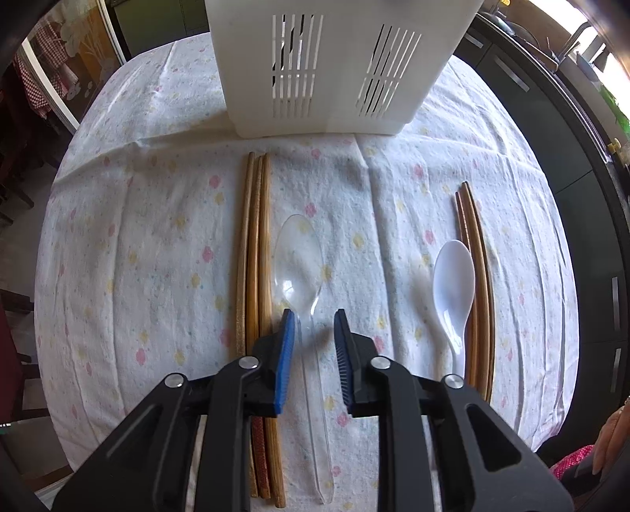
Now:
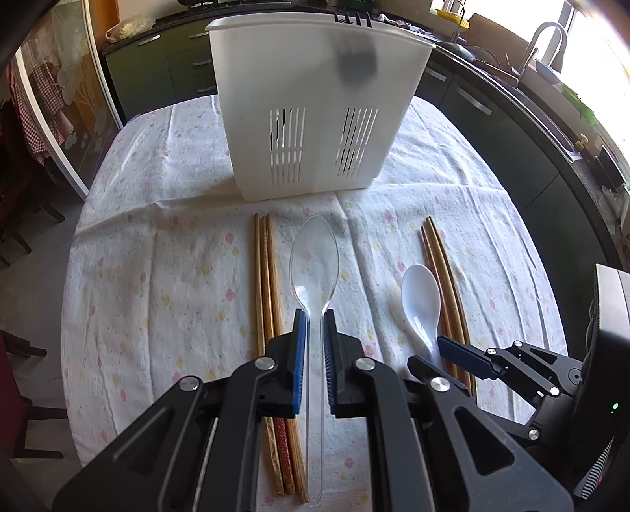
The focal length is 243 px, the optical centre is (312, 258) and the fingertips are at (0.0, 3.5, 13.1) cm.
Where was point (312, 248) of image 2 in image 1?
[319, 201]
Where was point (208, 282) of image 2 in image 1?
[182, 237]
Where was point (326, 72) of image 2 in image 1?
out of view
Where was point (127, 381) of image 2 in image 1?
[92, 354]
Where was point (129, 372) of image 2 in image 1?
[93, 344]
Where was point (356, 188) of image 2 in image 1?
[381, 134]
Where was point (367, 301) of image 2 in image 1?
[384, 277]
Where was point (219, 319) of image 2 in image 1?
[191, 286]
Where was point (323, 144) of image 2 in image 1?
[346, 70]
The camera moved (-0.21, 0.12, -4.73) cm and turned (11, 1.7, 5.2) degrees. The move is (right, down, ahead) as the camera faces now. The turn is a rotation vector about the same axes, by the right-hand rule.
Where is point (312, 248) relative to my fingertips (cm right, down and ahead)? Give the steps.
In image 1: (319, 201)
Lens distortion: small
Corrected for the turn = (319, 201) rotated by (-11, -1.7, -5.2) degrees = (309, 249)
Disparity in x = 309 - 312 = -3 px, too small to triangulate
Depth ≈ 20.2 cm
Right of the camera = (x - centre x) * depth / focal length = (312 - 312) * 20.2 / 243 = 0.0 cm
Down from the camera = (y - centre y) * depth / focal length = (248 - 258) * 20.2 / 243 = -0.8 cm
Offset = (right, down, depth) - fingertips = (0.0, -0.8, 20.2) - (0.0, 3.5, 13.1) = (0.0, -4.3, 7.1) cm
Would closing now pinch that exact spot? no
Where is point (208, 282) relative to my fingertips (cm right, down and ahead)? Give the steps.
In image 1: (182, 237)
Lens distortion: too large to triangulate
Depth ≈ 17.9 cm
Right of the camera ≈ -8.2 cm
Down from the camera ≈ 1.9 cm
Offset = (right, down, depth) - fingertips = (-8.2, 1.9, 17.9) - (0.0, 3.5, 13.1) = (-8.2, -1.6, 4.8) cm
Would closing now pinch that exact spot? no
